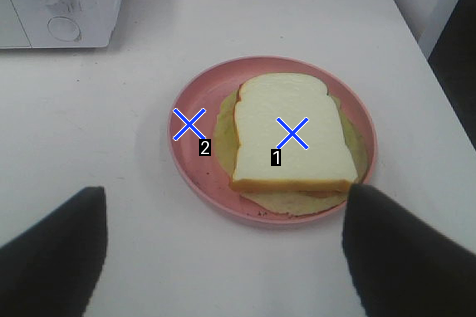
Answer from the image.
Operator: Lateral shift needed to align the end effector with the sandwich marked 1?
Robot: My estimate is 68 mm to the right.
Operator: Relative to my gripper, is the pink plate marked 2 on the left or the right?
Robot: Hmm, left.
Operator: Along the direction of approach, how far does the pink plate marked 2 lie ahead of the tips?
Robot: 309 mm.
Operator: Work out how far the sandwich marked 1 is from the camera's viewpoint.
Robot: About 386 mm.
